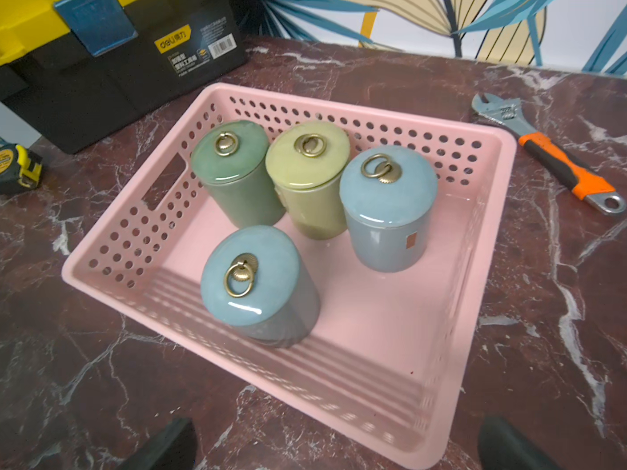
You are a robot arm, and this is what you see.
Query: How does the arm need to move the fingertips, in the gripper frame, to reach the blue tea canister at x=388, y=185, in m? Round it.
Result: 0.04 right, 0.03 up and 0.17 forward
Query: how much distance between gripper fingers and the yellow-green canister at x=308, y=154
I need it in m. Round it. Leave out the unit.
Result: 0.21
Query: In this image, how far are the gripper's fingertips from the pink basket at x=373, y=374, in m? Round it. Leave out the unit.
Result: 0.18
